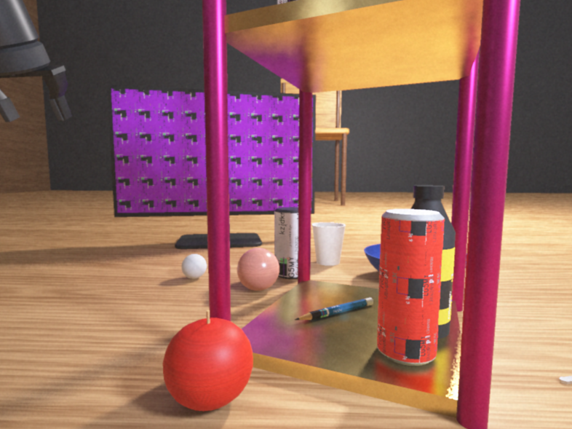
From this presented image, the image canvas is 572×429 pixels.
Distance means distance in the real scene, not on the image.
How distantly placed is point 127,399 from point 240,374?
0.102 meters

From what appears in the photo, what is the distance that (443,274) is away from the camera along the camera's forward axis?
0.346 metres

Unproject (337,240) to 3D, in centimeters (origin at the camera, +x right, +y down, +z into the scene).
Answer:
(10.2, 5.3, 68.8)

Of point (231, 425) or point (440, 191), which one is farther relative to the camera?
point (440, 191)

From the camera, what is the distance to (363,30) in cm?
29.5

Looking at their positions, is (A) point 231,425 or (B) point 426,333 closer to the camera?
(A) point 231,425

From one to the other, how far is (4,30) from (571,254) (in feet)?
3.565

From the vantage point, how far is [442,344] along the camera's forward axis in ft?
1.122

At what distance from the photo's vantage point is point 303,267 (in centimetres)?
54.3

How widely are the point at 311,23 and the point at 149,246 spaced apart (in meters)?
0.738

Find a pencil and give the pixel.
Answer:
(336,309)

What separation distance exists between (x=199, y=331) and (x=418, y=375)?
0.606 ft

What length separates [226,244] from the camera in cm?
32.1

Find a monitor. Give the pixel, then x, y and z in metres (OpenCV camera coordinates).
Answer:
(177, 155), at (-0.282, -0.153, 0.892)

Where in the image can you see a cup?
[328,242]

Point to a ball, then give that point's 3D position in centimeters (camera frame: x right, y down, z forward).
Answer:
[257,269], at (-4.2, 8.1, 51.2)

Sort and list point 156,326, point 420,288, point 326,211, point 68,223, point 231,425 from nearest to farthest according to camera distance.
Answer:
point 231,425
point 420,288
point 156,326
point 68,223
point 326,211

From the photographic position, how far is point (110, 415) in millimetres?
260

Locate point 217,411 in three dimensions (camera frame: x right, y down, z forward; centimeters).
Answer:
(-5.3, 15.2, 26.5)

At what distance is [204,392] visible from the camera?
0.242 meters

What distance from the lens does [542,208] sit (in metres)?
1.946
